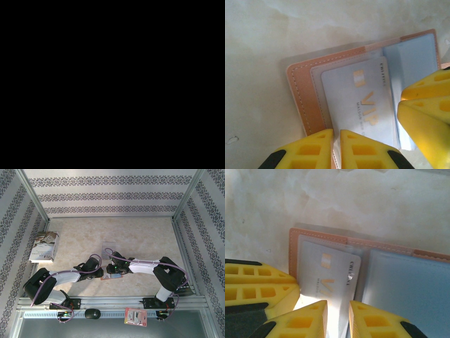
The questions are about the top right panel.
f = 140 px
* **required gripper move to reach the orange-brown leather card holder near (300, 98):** left 2.2 centimeters; up 2.8 centimeters; forward 0.2 centimeters
